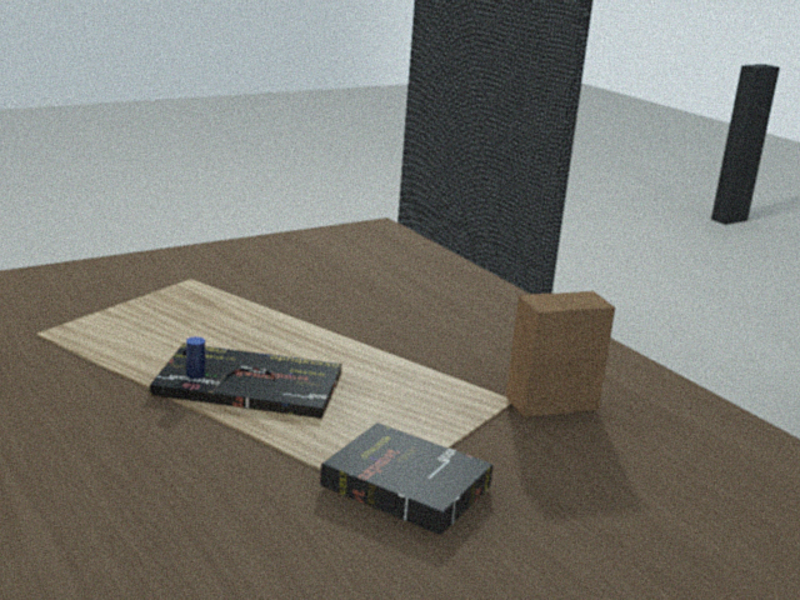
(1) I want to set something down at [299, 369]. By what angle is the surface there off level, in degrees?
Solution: 0
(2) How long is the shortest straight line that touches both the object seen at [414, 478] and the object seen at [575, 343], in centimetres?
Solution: 14.0
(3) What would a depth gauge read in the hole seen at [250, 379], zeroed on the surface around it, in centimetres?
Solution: 0.3
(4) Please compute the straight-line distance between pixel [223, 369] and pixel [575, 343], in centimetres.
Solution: 37.0
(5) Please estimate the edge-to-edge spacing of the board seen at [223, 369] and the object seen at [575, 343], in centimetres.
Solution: 18.0
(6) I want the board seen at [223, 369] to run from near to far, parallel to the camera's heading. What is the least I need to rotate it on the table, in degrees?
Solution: 84
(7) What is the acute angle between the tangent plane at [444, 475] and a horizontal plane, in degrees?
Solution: 0
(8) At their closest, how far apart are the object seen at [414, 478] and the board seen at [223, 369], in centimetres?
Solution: 6.8
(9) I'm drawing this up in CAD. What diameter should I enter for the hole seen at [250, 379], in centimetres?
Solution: 5.2
